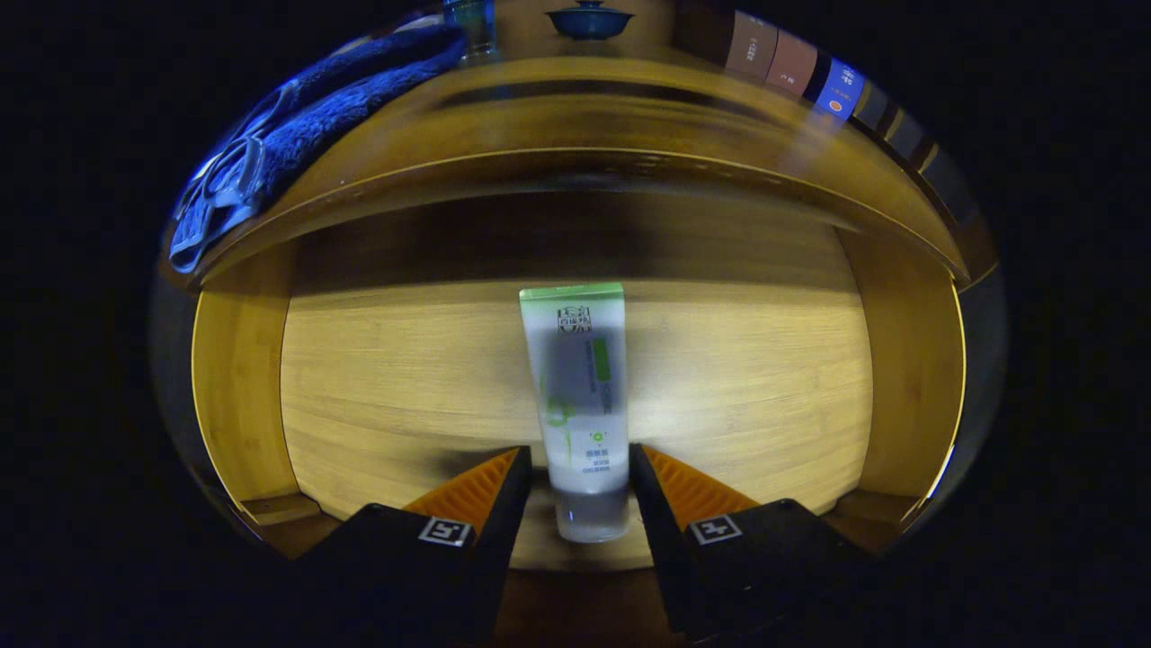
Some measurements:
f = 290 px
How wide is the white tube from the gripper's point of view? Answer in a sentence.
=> That'd be about 38 millimetres.
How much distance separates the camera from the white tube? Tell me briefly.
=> Roughly 118 millimetres.
